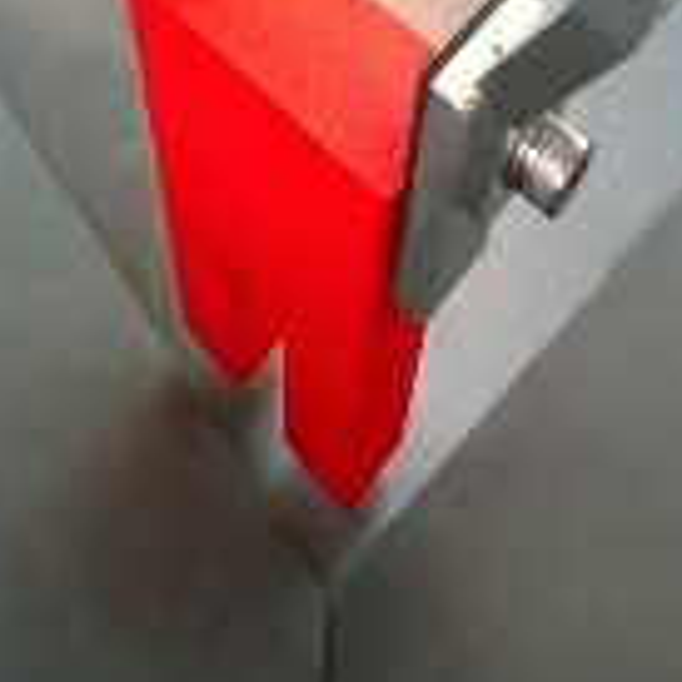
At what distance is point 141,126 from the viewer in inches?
10.68

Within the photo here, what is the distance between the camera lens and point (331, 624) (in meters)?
0.194

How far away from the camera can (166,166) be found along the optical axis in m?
0.175

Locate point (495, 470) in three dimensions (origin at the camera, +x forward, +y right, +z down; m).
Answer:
(0.202, 0.038, 0.024)

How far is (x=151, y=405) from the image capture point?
0.203 meters

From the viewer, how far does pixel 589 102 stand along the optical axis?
0.285m

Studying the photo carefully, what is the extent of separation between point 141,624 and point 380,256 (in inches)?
2.88

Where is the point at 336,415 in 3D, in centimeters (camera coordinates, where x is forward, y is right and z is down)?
(18.3, -0.2, 1.3)

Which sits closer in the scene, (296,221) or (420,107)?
(420,107)

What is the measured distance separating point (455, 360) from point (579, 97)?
0.099 meters

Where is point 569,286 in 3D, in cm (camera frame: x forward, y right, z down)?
(25.3, 7.1, -1.3)

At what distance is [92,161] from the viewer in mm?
264

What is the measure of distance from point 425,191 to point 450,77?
0.053ft

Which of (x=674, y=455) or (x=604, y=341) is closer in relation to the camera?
(x=674, y=455)

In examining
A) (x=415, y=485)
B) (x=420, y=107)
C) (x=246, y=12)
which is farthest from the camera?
(x=415, y=485)

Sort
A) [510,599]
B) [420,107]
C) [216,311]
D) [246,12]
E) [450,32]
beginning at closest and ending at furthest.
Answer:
[420,107] < [246,12] < [510,599] < [216,311] < [450,32]

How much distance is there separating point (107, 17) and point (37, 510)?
18.7cm

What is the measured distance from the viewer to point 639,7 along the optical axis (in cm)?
9.5

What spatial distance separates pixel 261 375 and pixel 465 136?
5.25 inches

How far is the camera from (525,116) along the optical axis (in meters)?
0.112

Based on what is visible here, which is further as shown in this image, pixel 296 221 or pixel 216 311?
pixel 216 311

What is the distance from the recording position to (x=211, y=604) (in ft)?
0.558

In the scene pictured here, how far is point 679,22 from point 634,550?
0.662 feet
